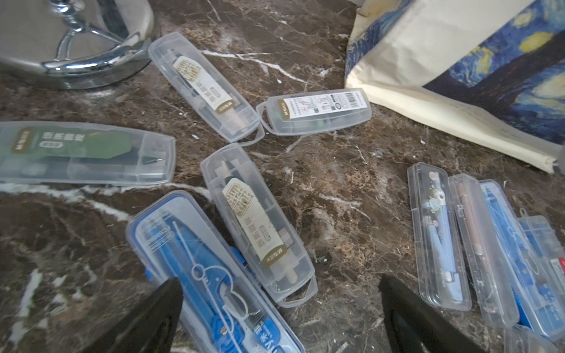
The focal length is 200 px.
how far to the frosted plastic compass case seen at (442,276) from the fingertips
A: 18.6 centimetres B: 8.8 centimetres C: 2.0 centimetres D: 4.1 centimetres
A
